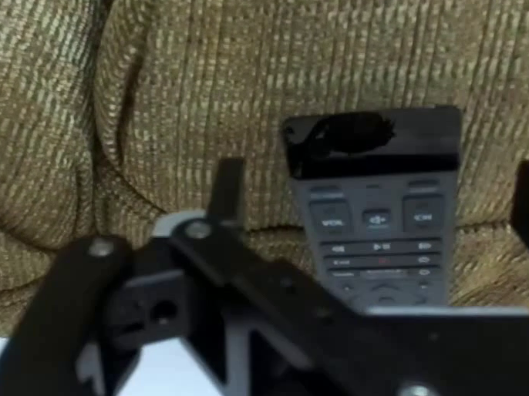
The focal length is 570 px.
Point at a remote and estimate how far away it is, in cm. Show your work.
Location: (372, 158)
Endpoints: (301, 218), (455, 208)
Size in pixels = √((455 − 301)² + (218 − 208)²) = 154 px
Real size ≈ 4.2 cm
Depth = focal length × real size / size in pixels = 570 × 4.2 / 154 = 15.5 cm
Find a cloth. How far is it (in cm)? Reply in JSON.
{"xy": [70, 11], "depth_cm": 20.9}
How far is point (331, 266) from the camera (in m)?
0.180
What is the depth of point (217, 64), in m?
0.184
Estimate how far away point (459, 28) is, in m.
0.168
